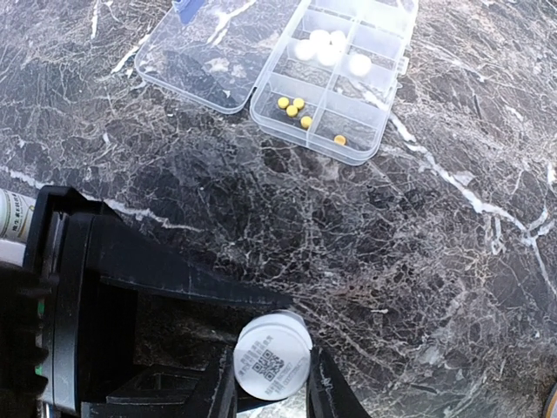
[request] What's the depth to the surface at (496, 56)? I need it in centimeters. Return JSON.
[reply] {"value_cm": 14.7}
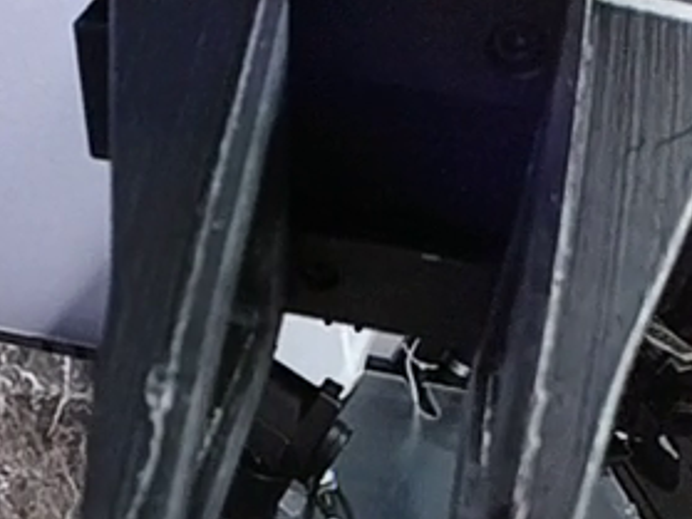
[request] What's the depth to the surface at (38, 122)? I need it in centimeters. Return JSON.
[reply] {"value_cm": 61.7}
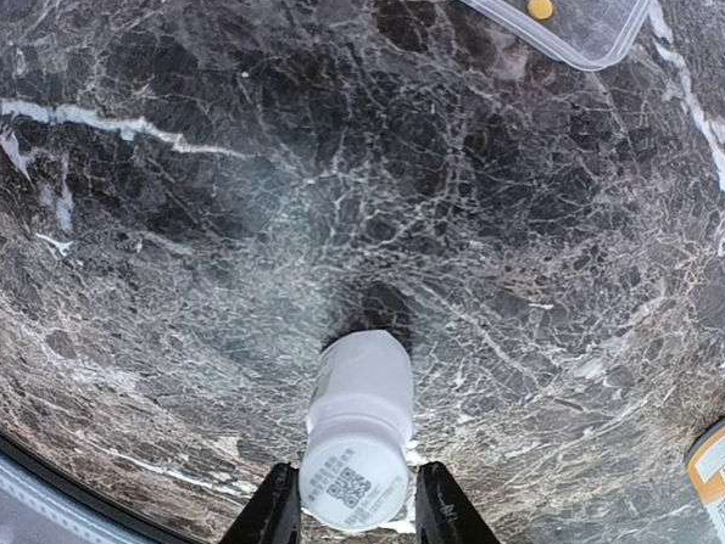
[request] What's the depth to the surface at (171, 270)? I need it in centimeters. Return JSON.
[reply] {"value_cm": 12.3}
